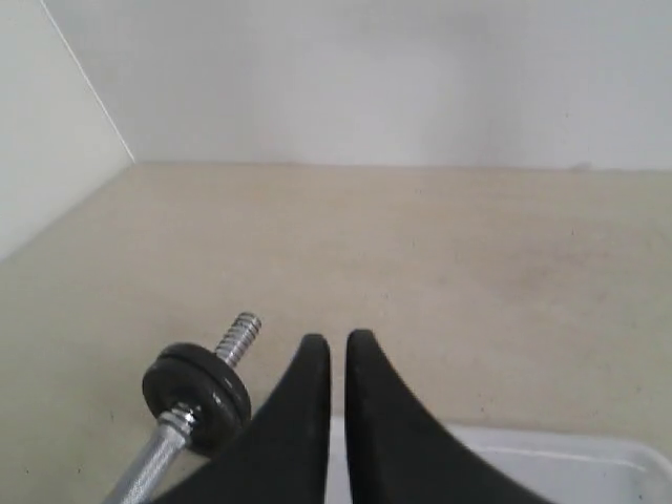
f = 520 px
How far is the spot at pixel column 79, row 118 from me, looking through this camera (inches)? Roughly 34.5 inches
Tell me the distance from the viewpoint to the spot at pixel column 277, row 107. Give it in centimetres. Roughly 74.2 centimetres
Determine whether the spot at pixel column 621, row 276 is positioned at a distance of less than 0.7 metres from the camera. Yes
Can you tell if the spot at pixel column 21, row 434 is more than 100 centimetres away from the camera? No
